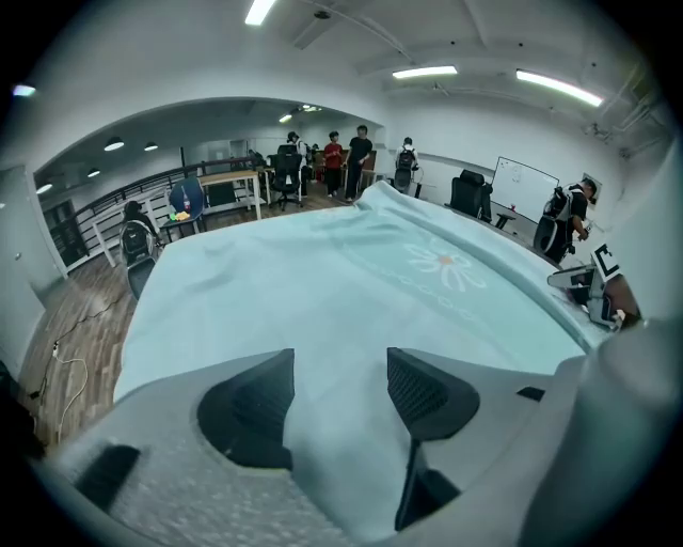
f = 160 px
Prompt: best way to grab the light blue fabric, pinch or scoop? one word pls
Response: Pinch

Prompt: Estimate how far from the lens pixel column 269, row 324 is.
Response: 15.1 cm

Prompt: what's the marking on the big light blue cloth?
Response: It has a white flower outline with an orange centre.

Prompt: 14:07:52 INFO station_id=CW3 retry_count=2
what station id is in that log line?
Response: Station CW3

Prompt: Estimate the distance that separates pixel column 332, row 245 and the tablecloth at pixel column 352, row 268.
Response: 6.9 cm

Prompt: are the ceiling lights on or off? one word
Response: On

